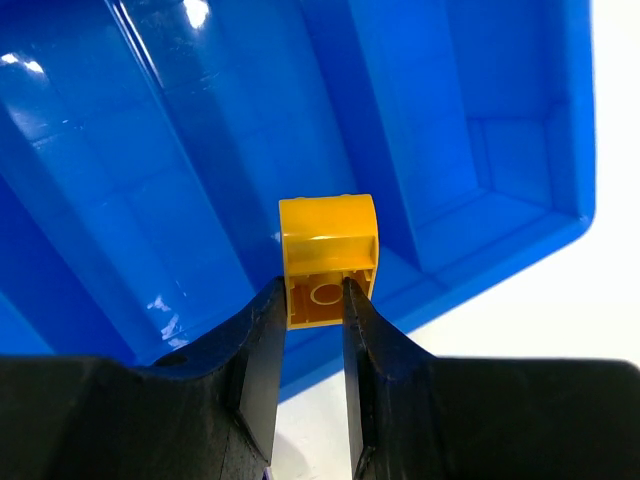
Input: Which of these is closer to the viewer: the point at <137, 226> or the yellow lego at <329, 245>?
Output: The yellow lego at <329, 245>
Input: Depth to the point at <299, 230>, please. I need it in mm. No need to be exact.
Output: About 126 mm
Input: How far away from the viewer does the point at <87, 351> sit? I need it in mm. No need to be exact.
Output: About 184 mm
